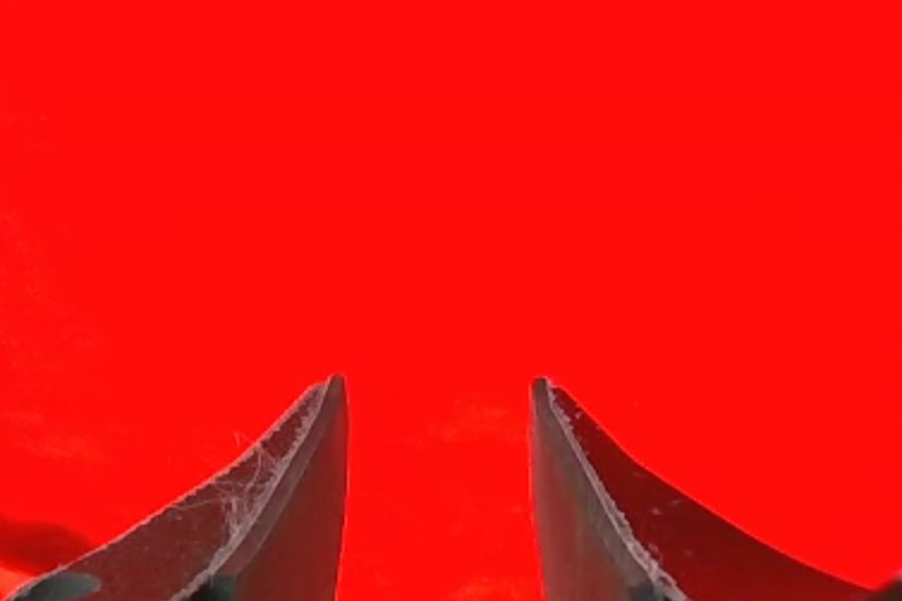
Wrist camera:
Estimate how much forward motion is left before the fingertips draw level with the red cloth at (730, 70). 8.7 cm
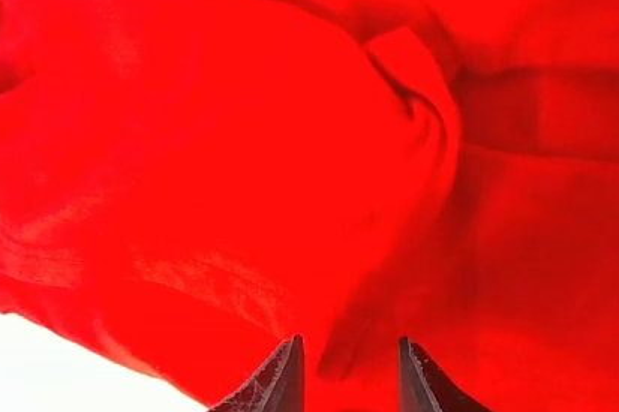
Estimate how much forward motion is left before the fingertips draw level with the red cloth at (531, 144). 2.8 cm
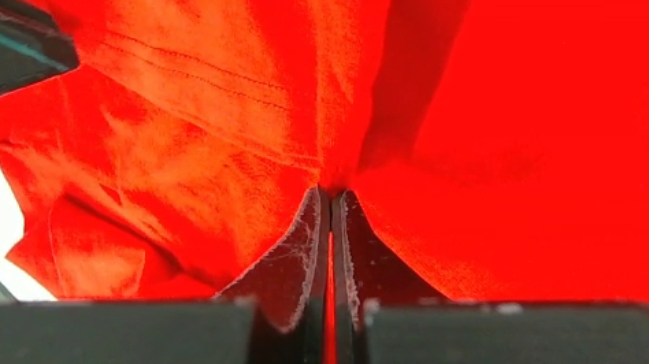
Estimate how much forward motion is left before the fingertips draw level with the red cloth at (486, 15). 2.3 cm
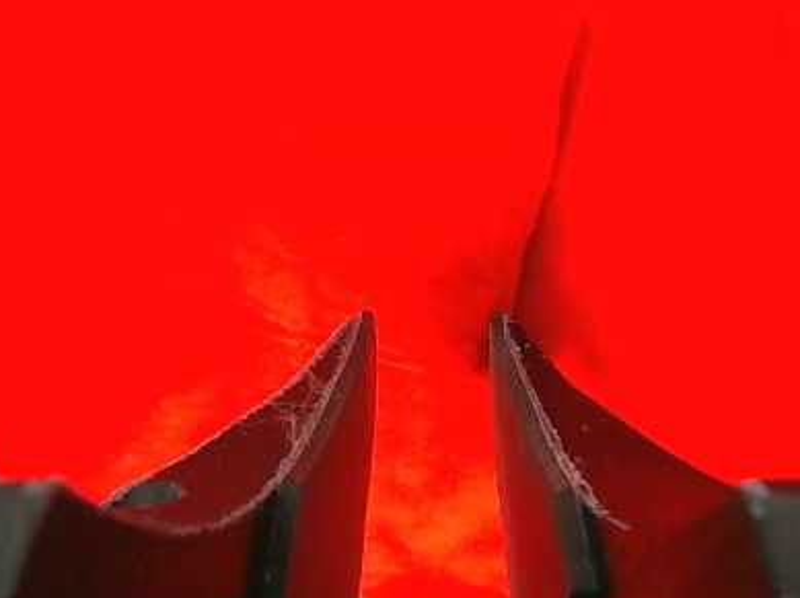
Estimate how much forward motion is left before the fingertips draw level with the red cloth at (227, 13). 5.0 cm
